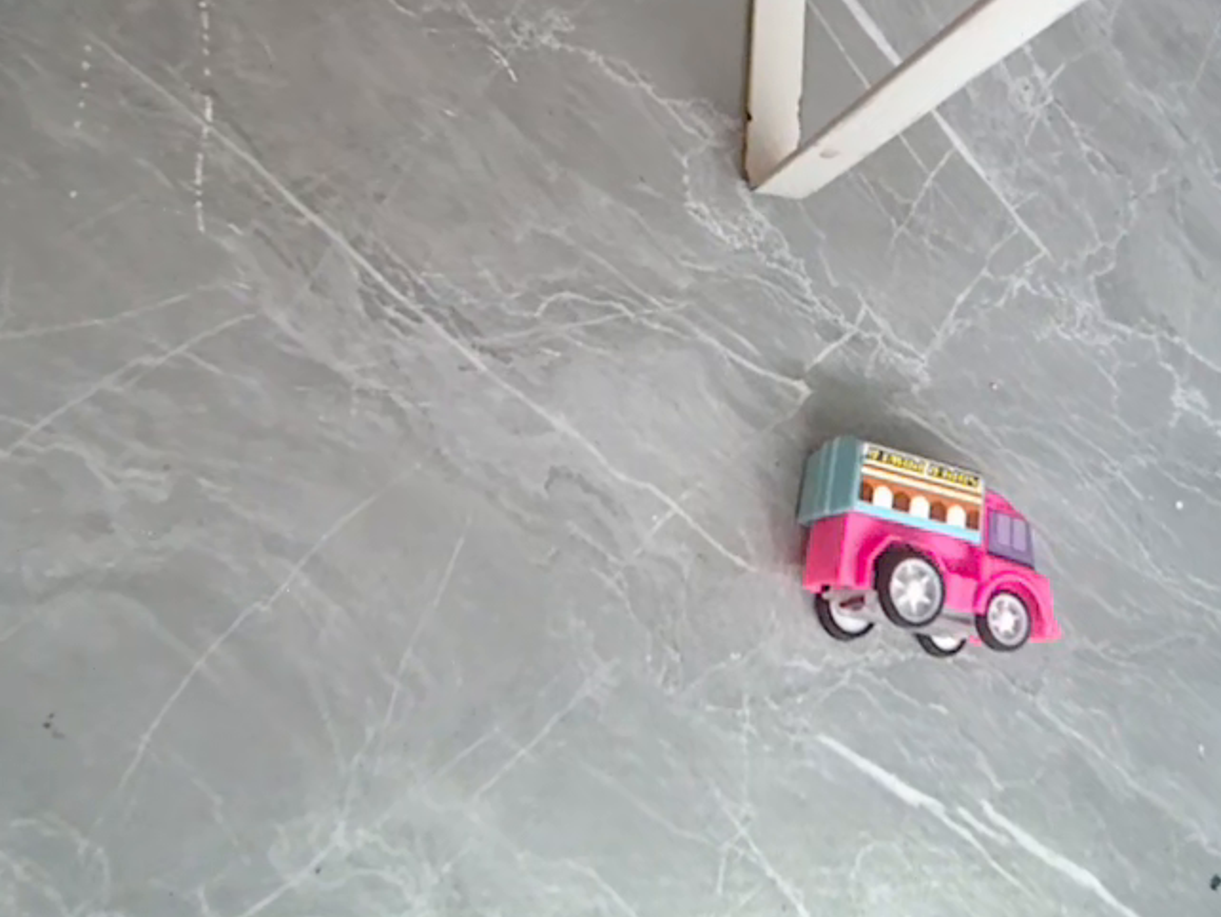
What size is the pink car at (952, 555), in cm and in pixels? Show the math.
Physical span: about 4.6 cm
Edge pixels: (809, 532), (1036, 569)
Apparent span = sqrt((1036 - 809)^2 + (569 - 532)^2) = 230 px
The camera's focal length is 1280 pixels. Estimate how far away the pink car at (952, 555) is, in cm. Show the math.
Depth = focal length * physical span / apparent span = 1280 * 4.6 / 230 = 25.6 cm
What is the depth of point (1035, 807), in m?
0.278
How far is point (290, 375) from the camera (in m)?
0.233
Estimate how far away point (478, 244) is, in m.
0.250
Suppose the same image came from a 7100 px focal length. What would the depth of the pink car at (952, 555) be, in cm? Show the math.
Depth = focal length * physical span / apparent span = 7100 * 4.6 / 230 = 142.0 cm
